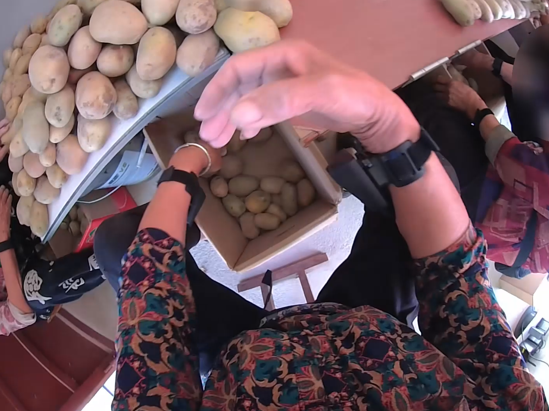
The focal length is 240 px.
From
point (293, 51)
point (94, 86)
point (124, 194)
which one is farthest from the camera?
point (124, 194)

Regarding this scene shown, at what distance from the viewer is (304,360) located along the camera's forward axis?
0.658 ft

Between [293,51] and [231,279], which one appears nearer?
[293,51]

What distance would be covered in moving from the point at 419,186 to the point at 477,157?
440 mm

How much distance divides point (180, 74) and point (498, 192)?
0.66 m

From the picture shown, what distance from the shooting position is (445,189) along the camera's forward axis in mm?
181

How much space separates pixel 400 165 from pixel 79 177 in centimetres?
48.3

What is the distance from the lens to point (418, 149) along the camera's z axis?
0.17 m

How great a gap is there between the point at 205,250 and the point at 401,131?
71.5 cm

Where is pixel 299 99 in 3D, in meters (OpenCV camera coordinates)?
(0.014, -0.061, 0.127)

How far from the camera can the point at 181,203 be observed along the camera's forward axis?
1.028ft

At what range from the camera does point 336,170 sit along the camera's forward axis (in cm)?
22.9

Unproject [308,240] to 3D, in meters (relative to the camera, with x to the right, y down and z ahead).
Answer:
(0.107, 0.110, 0.744)

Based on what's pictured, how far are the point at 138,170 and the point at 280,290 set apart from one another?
1.860ft

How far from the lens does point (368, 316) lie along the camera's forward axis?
9.92 inches

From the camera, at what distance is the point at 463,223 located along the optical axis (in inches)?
7.39

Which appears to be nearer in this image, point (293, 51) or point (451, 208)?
point (293, 51)

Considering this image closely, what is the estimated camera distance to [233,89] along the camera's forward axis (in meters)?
0.16

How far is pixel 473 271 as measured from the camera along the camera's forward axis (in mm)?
187

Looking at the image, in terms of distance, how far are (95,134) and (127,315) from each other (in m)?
0.27

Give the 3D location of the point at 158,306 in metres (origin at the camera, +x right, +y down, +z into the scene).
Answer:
(-0.118, 0.103, 0.209)

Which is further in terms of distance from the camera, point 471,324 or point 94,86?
point 94,86

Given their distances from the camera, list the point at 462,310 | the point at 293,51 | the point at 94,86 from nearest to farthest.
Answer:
1. the point at 293,51
2. the point at 462,310
3. the point at 94,86
